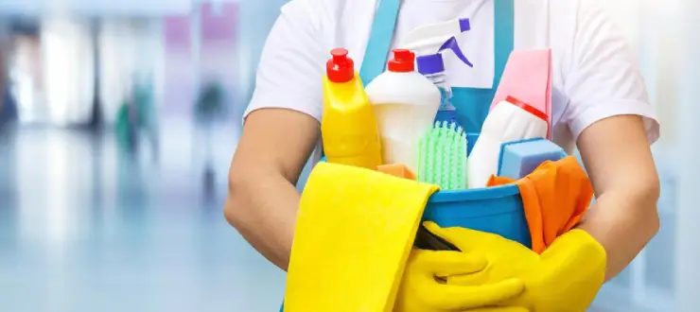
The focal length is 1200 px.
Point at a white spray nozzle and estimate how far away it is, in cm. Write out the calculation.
Pixel: (438, 39)
Edge pixels: (400, 44), (470, 28)
Size in pixels = √((470 - 400)² + (44 - 28)²) = 72 px
Physical size ≈ 9.5 cm
Distance = focal length × physical size / size in pixels = 1200 × 9.5 / 72 = 158.3 cm
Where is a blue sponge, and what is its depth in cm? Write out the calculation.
Pixel: (526, 156)
Edge pixels: (498, 164), (560, 147)
Size in pixels = √((560 - 498)² + (164 - 147)²) = 64 px
Physical size ≈ 7.3 cm
Distance = focal length × physical size / size in pixels = 1200 × 7.3 / 64 = 136.9 cm
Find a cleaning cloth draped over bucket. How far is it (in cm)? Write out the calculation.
Pixel: (552, 199)
Edge pixels: (533, 250), (572, 157)
Size in pixels = √((572 - 533)² + (250 - 157)²) = 101 px
Physical size ≈ 11.4 cm
Distance = focal length × physical size / size in pixels = 1200 × 11.4 / 101 = 135.4 cm
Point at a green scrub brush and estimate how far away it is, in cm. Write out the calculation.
Pixel: (443, 157)
Edge pixels: (443, 121), (444, 189)
Size in pixels = √((444 - 443)² + (189 - 121)²) = 68 px
Physical size ≈ 8.2 cm
Distance = focal length × physical size / size in pixels = 1200 × 8.2 / 68 = 144.7 cm
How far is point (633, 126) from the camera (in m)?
1.656
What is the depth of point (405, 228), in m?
1.287
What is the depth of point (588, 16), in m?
1.754
